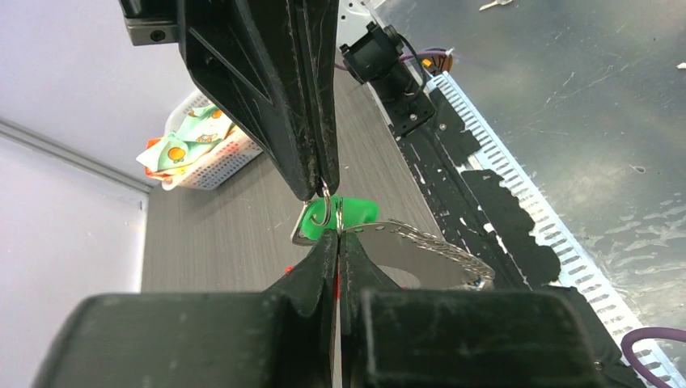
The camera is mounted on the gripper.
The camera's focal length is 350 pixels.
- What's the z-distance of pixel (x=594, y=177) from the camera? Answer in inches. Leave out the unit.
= 15.6
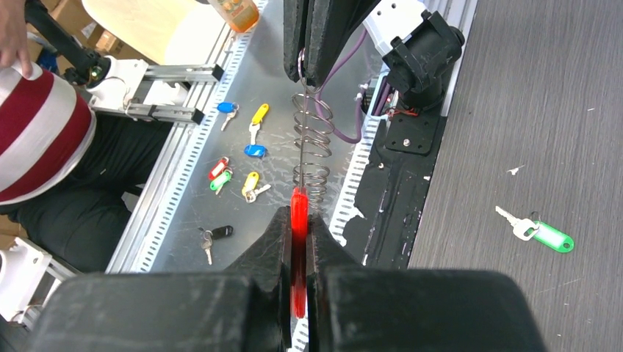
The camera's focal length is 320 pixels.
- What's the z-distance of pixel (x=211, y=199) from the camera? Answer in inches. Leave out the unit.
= 24.5
